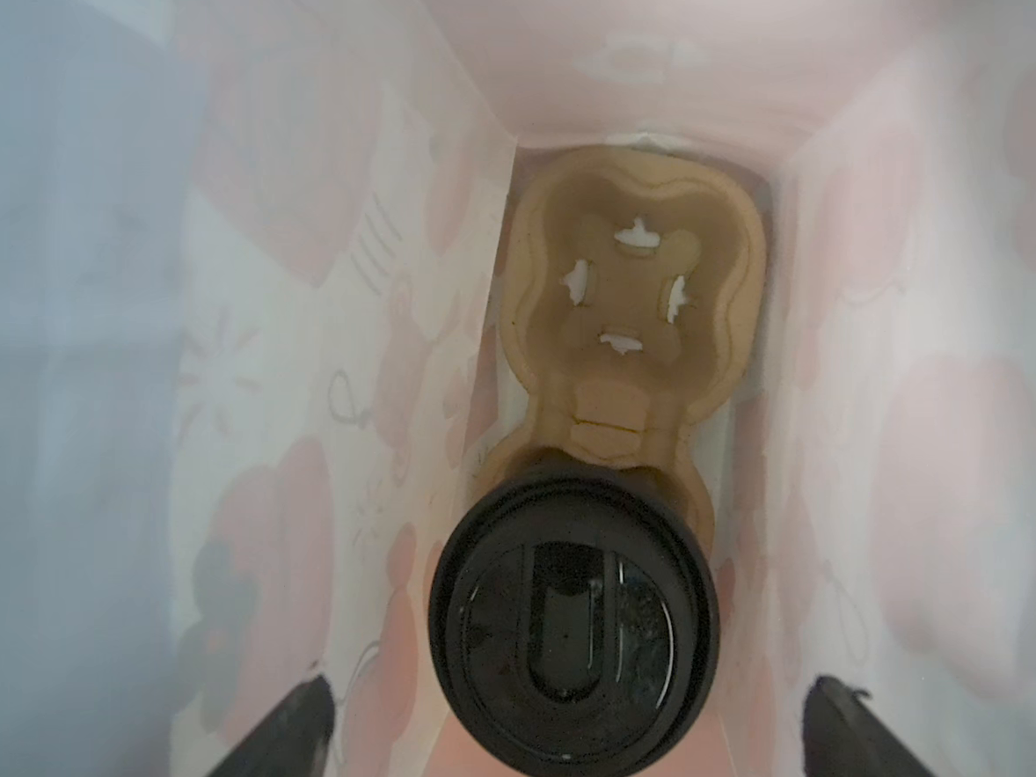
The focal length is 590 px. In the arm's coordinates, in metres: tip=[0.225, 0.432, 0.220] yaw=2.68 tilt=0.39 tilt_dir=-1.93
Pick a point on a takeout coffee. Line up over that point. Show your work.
Takeout coffee: pixel (571, 633)
Spot straight below the gripper: (567, 550)
Error right in the picture ≈ 0.001 m
Error up in the picture ≈ -0.022 m
Picture right, in the arm's axes = (cos(yaw), sin(yaw)) = (cos(2.68), sin(2.68)) = (-0.895, 0.445)
Picture up, in the arm's axes = (-sin(yaw), cos(yaw)) = (-0.445, -0.895)
Move = error right × picture right + error up × picture up = 0.001 × (-0.895, 0.445) + (-0.022) × (-0.445, -0.895) = (0.009, 0.020) m
Target = tip + move = (0.225, 0.432) + (0.009, 0.020) = (0.234, 0.452) m
Length of the move = √(0.009² + 0.020²) = 0.022 m
Lined up before moving (within 0.02 m)? 0.022 ≥ 0.02, so no
